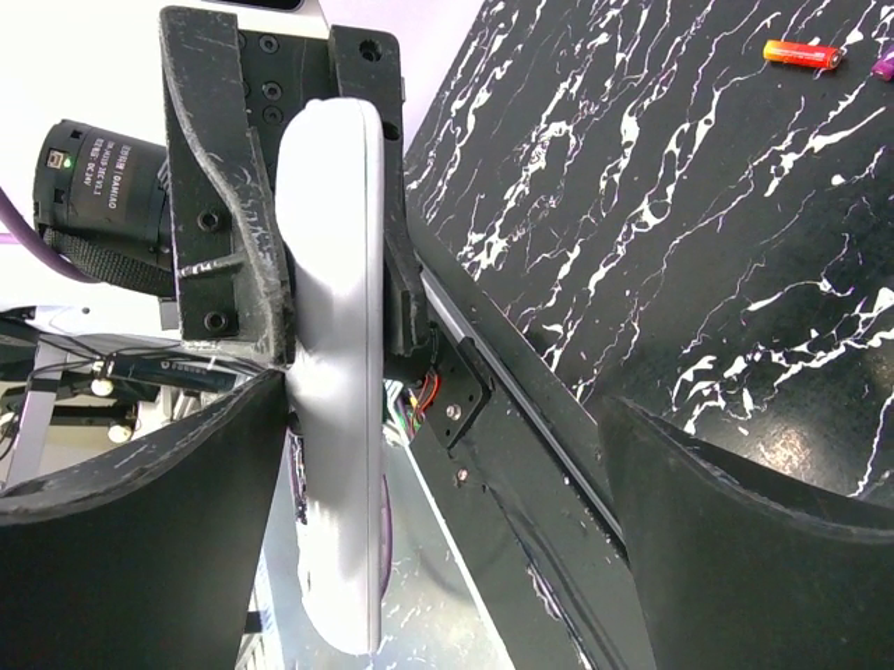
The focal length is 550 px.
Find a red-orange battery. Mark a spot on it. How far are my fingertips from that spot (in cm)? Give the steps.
Where the fingertips would meet: pixel (445, 412), depth ≈ 14.9 cm
Red-orange battery: pixel (780, 52), depth ≈ 31.8 cm
Forward = object depth − fingertip depth = 31.8 − 14.9 = 16.9 cm
Right of the fingertips ≈ 19.4 cm
Down from the fingertips ≈ -18.9 cm
Straight-line distance = √(forward² + right² + down²) = √(16.9² + 19.4² + (-18.9)²) = 31.9 cm
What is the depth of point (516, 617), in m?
0.39
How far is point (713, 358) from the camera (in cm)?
31.9
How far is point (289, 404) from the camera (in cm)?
13.6
